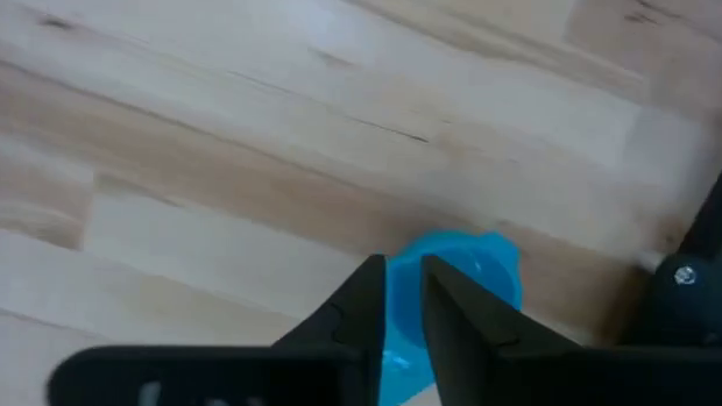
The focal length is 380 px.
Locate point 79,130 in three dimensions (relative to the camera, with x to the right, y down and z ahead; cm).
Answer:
(-9.8, -2.5, 13.2)

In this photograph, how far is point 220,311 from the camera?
151 mm

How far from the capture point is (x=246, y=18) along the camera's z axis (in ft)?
0.417

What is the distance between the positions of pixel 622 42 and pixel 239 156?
5.84 inches

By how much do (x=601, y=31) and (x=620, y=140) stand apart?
0.042 meters

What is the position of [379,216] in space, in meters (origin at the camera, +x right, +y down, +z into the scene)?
(0.007, 0.005, 0.148)

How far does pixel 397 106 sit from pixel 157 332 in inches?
5.15

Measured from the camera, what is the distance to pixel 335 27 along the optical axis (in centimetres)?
12.9

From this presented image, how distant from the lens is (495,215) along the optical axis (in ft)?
0.494

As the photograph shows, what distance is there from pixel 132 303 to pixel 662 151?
21.9 centimetres

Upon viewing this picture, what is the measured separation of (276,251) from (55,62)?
99 millimetres

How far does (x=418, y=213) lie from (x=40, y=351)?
160 mm

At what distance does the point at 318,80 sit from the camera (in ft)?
0.436

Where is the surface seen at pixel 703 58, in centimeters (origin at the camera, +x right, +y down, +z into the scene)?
(13.0, -5.5, 14.1)

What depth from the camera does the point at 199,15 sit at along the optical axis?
12.6 cm

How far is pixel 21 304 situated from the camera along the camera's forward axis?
144 mm

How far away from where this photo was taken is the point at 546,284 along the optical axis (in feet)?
0.519

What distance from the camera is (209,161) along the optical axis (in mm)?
139
